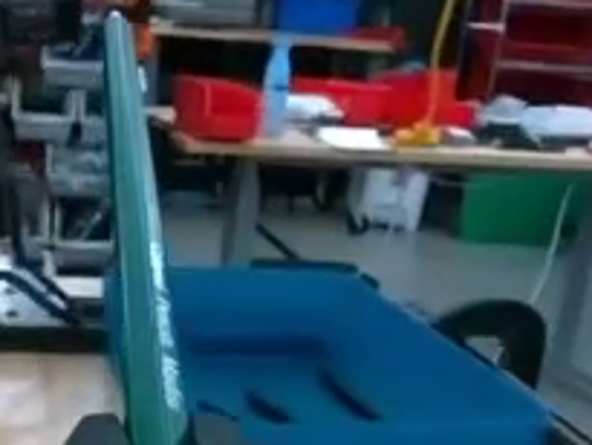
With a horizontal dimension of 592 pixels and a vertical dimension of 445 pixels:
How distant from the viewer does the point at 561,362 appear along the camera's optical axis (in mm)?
3162

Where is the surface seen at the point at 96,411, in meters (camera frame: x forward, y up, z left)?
(0.558, -0.115, 0.121)

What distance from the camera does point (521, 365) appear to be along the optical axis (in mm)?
755

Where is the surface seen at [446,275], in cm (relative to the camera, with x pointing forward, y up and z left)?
(393.3, -21.8, -55.7)

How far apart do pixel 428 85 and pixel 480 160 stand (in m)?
0.278

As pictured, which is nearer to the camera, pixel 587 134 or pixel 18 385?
pixel 18 385

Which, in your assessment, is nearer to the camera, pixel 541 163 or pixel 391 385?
pixel 391 385

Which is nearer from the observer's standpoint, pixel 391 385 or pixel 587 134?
pixel 391 385

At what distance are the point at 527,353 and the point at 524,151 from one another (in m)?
1.898

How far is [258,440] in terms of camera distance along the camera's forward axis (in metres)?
0.423

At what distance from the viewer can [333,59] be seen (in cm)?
412.3

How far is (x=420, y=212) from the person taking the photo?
4.548m

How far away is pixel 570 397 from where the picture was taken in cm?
300.6

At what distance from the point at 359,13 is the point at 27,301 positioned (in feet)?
12.422

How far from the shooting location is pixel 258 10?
404.3 cm

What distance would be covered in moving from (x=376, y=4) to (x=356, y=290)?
384.4 cm

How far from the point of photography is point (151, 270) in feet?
0.401

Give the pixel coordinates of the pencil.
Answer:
[125,264]
